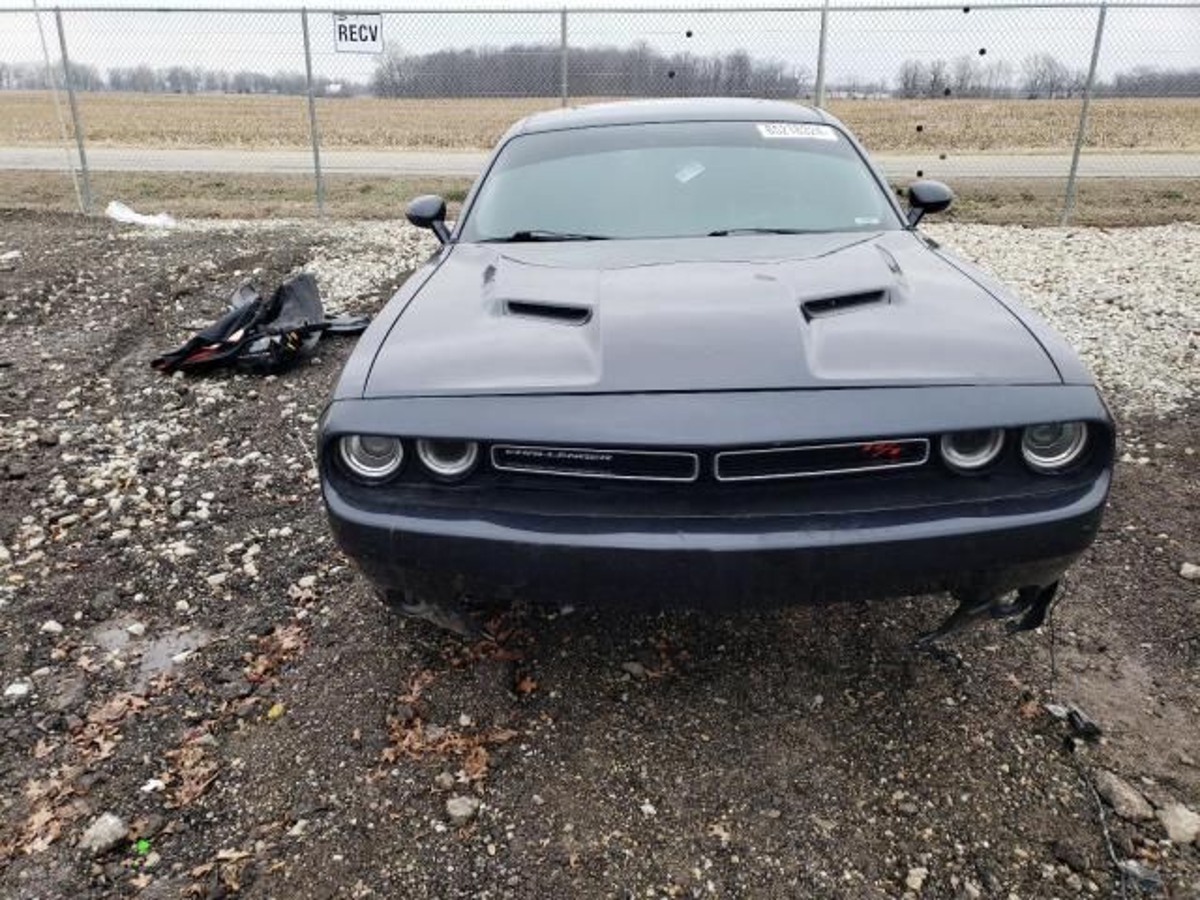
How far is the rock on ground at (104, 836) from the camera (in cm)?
222.9
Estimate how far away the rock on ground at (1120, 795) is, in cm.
226.0
